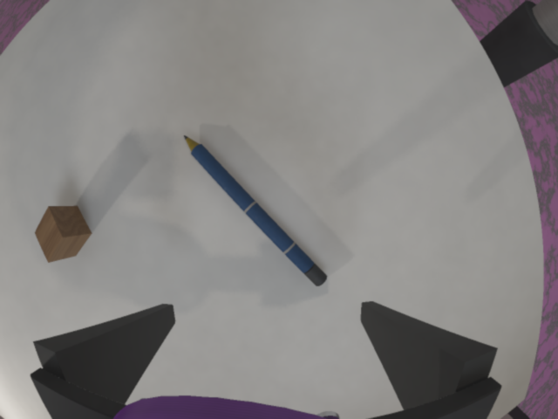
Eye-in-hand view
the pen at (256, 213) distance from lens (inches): 6.0
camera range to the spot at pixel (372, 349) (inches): 6.3
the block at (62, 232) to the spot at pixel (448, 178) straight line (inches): 11.6
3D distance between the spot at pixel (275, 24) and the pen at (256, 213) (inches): 5.9
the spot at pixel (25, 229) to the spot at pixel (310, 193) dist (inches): 12.2
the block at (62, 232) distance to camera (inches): 5.4
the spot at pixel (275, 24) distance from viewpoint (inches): 6.2
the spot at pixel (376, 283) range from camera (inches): 6.2
